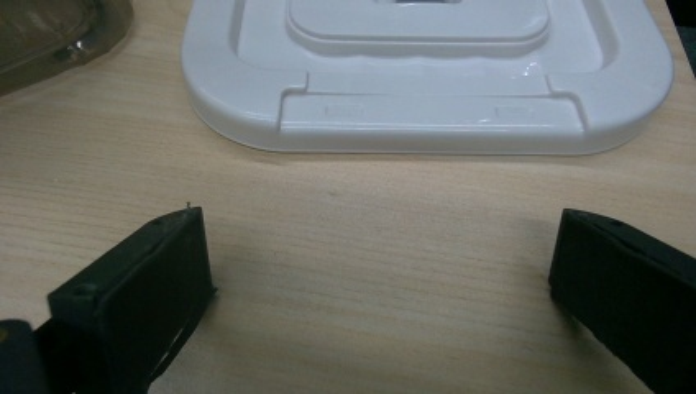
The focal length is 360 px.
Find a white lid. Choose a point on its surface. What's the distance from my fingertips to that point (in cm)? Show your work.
Where the fingertips would meet: at (375, 217), depth ~ 11.2 cm
White lid: at (325, 76), depth ~ 11.7 cm
Forward = object depth - fingertip depth = 11.7 - 11.2 = 0.5 cm
Right of the fingertips ~ -1.6 cm
Down from the fingertips ~ -4.6 cm
Straight-line distance = sqrt(forward**2 + right**2 + down**2) = sqrt(0.5**2 + (-1.6)**2 + (-4.6)**2) = 4.9 cm
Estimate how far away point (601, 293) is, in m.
0.068
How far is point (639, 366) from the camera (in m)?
0.062
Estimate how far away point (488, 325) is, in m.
0.091
